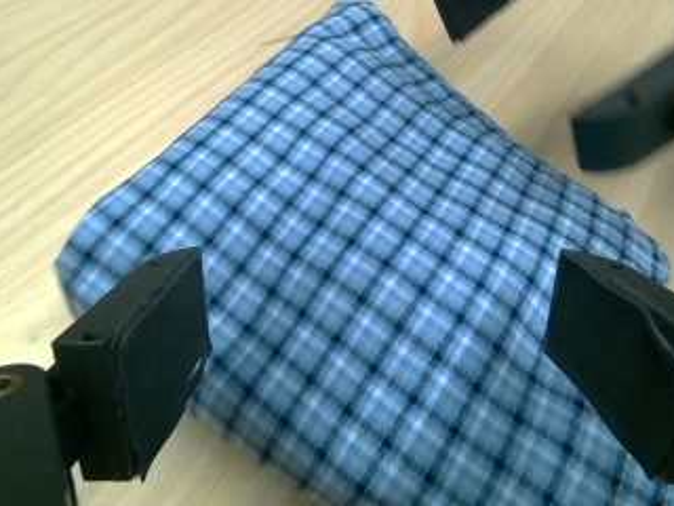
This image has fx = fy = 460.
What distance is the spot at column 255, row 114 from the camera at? The camera is 0.139 metres from the spot at column 255, row 114.
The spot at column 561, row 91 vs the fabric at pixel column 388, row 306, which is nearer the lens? The fabric at pixel column 388, row 306 is the nearer one.
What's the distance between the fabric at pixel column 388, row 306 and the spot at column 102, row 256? I'd say 0.073 metres.
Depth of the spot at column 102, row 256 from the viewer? Looks like 0.116 metres.
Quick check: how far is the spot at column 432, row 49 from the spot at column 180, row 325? Straight line: 0.221 metres.
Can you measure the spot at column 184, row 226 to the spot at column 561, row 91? Best guess: 0.212 metres.
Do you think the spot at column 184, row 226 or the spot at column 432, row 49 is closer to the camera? I'd say the spot at column 184, row 226.
